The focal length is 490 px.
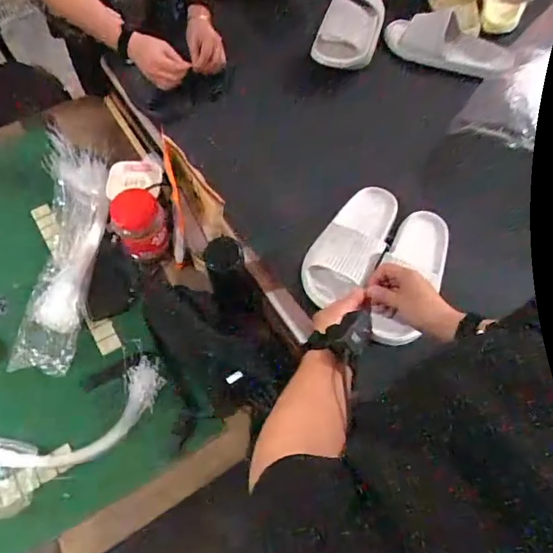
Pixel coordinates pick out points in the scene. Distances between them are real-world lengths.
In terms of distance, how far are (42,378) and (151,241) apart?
0.316 m

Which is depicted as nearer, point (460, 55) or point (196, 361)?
point (196, 361)

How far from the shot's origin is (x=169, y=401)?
81.7 centimetres

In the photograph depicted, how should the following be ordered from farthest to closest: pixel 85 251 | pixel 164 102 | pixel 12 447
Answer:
1. pixel 164 102
2. pixel 85 251
3. pixel 12 447

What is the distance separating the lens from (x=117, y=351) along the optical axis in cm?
86.0

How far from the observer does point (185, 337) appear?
83.0 centimetres

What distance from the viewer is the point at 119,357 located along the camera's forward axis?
0.854 m

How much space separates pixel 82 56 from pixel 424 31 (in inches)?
31.29

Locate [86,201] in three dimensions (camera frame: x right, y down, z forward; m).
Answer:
(-0.390, -0.153, 0.985)

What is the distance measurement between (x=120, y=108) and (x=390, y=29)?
64.2 cm

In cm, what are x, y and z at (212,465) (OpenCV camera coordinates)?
(-10.4, 30.7, 78.9)

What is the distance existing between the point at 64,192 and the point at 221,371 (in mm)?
532

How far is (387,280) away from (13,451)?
2.114 feet

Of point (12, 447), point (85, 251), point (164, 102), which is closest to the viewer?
point (12, 447)

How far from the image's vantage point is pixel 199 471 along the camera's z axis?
30.74 inches

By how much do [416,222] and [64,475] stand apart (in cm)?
72.0

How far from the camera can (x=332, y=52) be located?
1064mm

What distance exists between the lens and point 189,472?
77.8cm

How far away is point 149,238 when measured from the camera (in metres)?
0.937

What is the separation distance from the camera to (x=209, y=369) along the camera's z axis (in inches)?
32.57

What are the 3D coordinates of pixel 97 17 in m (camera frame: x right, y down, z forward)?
(-0.378, -0.546, 1.016)

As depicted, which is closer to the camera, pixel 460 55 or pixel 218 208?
pixel 218 208

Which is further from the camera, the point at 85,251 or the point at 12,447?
the point at 85,251
